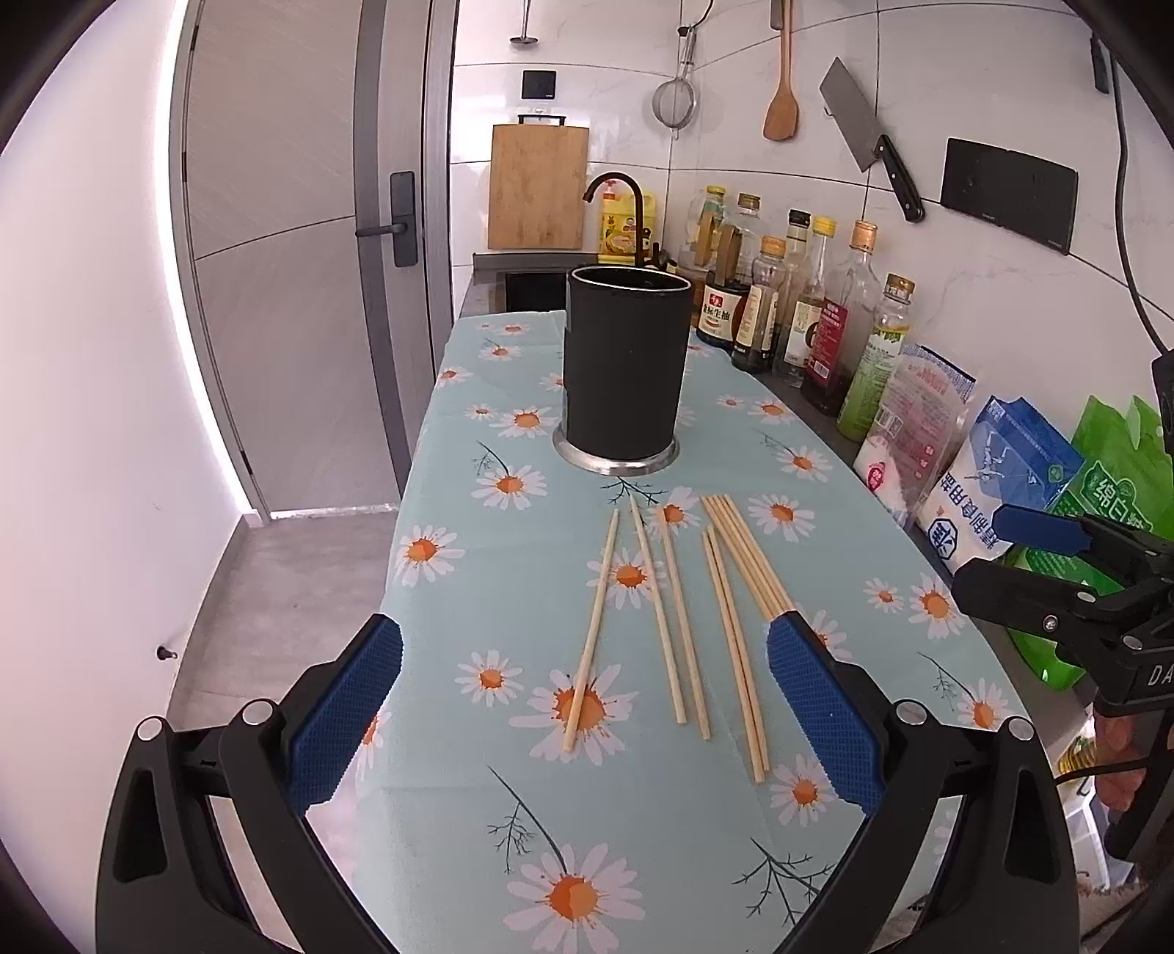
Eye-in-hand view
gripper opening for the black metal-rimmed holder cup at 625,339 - 4 inches
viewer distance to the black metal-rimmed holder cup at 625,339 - 13 inches
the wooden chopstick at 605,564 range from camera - 12 inches
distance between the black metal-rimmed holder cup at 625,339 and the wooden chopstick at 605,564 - 7 inches
